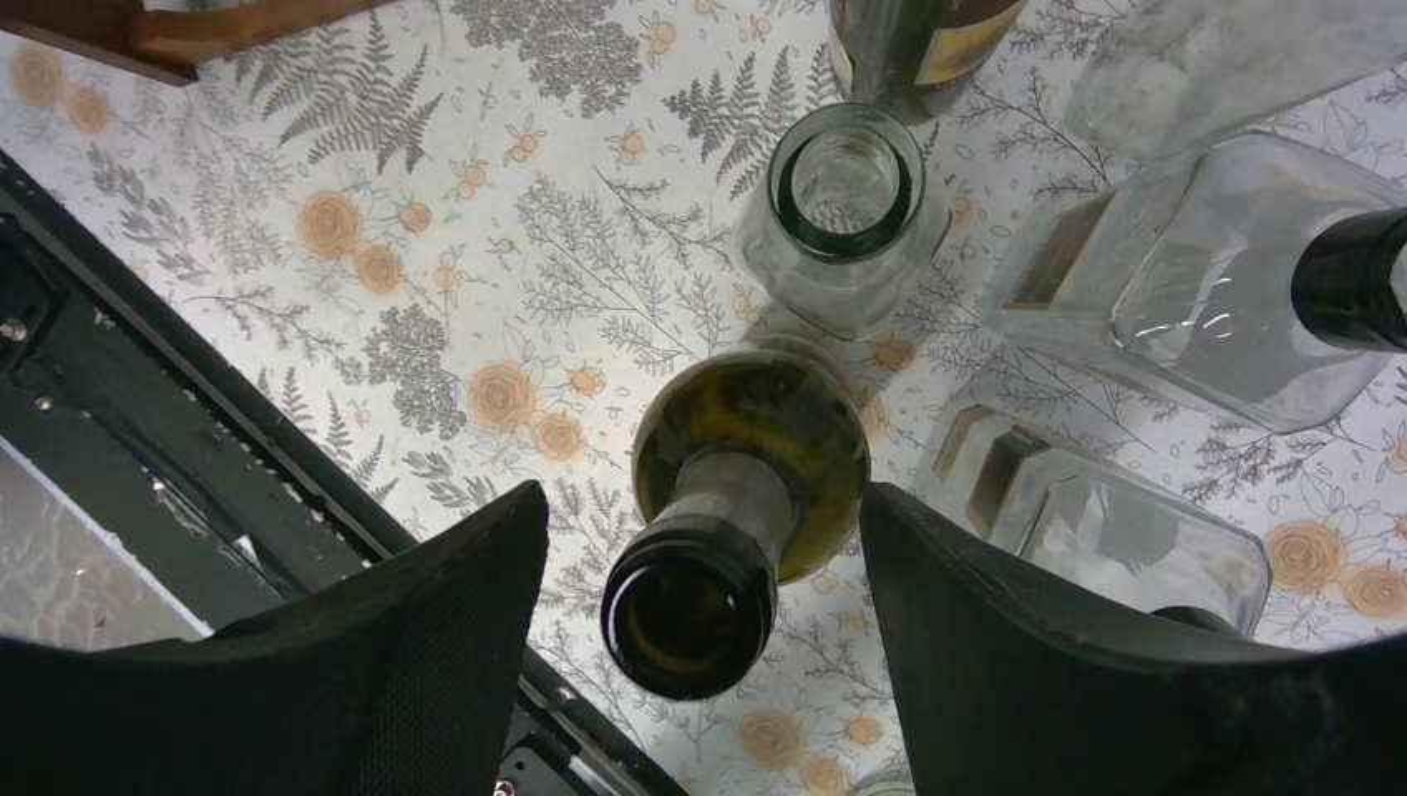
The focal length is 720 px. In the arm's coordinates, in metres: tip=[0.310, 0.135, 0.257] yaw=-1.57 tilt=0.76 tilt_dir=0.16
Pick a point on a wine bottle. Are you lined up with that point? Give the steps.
Wine bottle: pixel (749, 463)
Spot straight below the gripper: (706, 494)
Gap right in the picture: about 0.006 m
Gap up in the picture: about 0.001 m
Picture right, in the arm's axes = (cos(yaw), sin(yaw)) = (cos(-1.57), sin(-1.57)) = (0.001, -1.000)
Picture up, in the arm's axes = (-sin(yaw), cos(yaw)) = (1.000, 0.001)
Move = gap right * picture right + gap up * picture up = 0.006 * (0.001, -1.000) + 0.001 * (1.000, 0.001) = (0.001, -0.006) m
Goal = tip + move = (0.310, 0.135) + (0.001, -0.006) = (0.311, 0.129) m
Distance to move = sqrt(0.001^2 + (-0.006)^2) = 0.006 m
Lined up (within 0.02 m)? 0.006 < 0.02, so yes
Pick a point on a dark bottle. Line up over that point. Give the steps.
Dark bottle: pixel (911, 45)
Spot straight below the gripper: (706, 494)
Gap right in the picture: about 0.053 m
Gap up in the picture: about 0.131 m
Picture right, in the arm's axes = (cos(yaw), sin(yaw)) = (cos(-1.57), sin(-1.57)) = (0.001, -1.000)
Picture up, in the arm's axes = (-sin(yaw), cos(yaw)) = (1.000, 0.001)
Move = gap right * picture right + gap up * picture up = 0.053 * (0.001, -1.000) + 0.131 * (1.000, 0.001) = (0.131, -0.053) m
Goal = tip + move = (0.310, 0.135) + (0.131, -0.053) = (0.441, 0.082) m
Distance to move = sqrt(0.131^2 + (-0.053)^2) = 0.141 m
Lined up already (within 0.02 m)? 0.141 >= 0.02, so no
